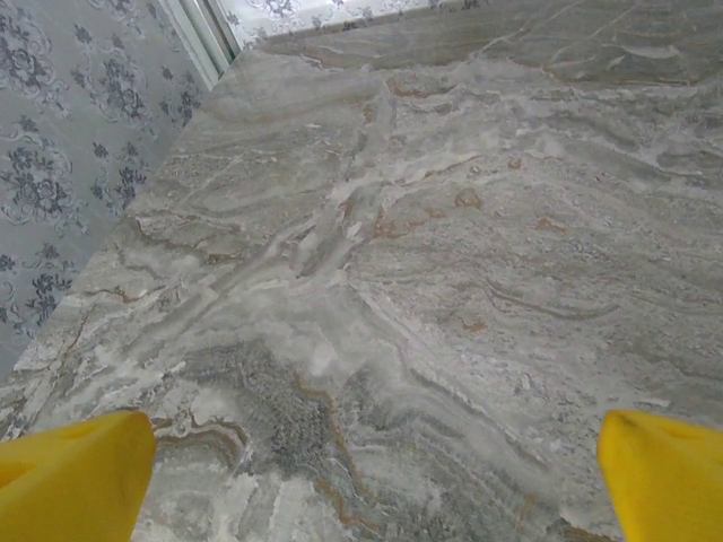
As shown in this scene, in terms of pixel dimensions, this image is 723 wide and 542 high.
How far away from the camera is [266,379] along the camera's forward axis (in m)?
0.192

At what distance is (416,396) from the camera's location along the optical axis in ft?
0.558

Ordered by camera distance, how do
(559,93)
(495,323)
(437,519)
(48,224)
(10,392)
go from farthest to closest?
(48,224), (559,93), (10,392), (495,323), (437,519)

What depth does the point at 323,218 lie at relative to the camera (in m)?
0.248

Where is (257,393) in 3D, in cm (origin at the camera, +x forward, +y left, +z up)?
(18.9, 4.7, -5.2)

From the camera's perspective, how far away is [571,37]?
0.971 feet

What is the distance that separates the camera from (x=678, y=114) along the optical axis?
0.741 ft

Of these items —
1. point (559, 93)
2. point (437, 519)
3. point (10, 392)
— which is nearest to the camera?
point (437, 519)

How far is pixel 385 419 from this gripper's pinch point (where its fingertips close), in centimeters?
7.8

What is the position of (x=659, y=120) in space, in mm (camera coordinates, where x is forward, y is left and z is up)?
(227, -151, 78)

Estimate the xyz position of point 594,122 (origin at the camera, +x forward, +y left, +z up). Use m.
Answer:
(0.238, -0.123, 0.081)

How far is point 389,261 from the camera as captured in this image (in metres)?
0.215

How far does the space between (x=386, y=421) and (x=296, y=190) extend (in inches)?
6.15

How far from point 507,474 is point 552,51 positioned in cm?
27.0

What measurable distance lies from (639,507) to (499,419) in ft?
0.251

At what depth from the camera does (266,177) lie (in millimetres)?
286

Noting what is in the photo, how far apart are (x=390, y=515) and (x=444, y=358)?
60 millimetres

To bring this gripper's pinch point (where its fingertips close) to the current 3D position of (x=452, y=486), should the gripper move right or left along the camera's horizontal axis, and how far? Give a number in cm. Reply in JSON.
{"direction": "right", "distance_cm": 2.7}

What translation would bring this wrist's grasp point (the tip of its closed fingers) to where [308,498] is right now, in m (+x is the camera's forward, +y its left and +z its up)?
(0.064, 0.022, -0.046)

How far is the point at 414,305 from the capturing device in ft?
0.643

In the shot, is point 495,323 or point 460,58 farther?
point 460,58

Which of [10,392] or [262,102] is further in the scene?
[262,102]

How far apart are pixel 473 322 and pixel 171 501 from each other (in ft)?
0.454

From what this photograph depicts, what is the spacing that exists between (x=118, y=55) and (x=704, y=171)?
1.390 feet

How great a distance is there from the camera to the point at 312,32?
441 millimetres

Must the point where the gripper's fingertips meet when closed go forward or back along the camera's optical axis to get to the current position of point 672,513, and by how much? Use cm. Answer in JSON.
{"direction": "back", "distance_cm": 2.1}

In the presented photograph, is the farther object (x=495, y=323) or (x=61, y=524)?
(x=495, y=323)
